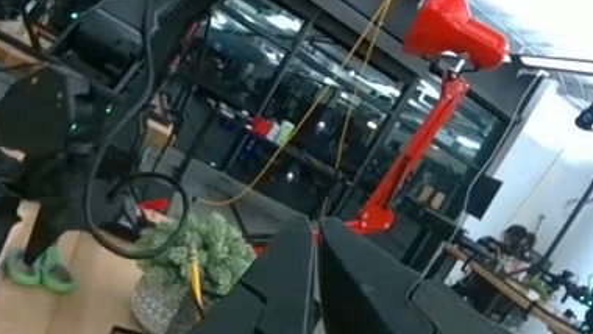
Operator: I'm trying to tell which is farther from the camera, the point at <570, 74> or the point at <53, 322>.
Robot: The point at <570, 74>
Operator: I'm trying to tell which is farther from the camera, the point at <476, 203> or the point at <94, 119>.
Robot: The point at <476, 203>
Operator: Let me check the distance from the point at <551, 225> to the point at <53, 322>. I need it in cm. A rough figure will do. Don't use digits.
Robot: Four hundred eighty-nine centimetres
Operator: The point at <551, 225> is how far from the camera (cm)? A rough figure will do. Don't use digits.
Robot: Four hundred sixty-six centimetres
